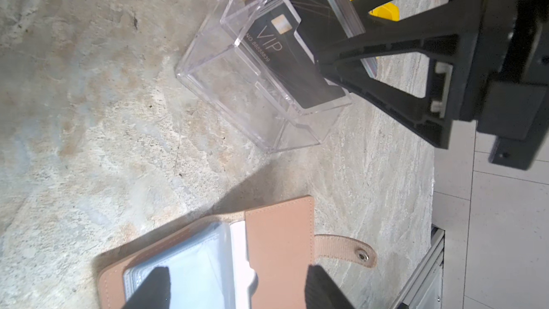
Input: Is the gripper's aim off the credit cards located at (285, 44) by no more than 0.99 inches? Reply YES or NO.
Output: NO
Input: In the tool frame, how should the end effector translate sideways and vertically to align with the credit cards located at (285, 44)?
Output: right: 31 millimeters; up: 47 millimeters
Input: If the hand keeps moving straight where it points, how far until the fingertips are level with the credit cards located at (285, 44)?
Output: 114 millimeters
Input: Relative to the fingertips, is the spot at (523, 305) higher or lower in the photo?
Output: lower
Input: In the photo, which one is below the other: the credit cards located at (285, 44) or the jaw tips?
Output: the jaw tips
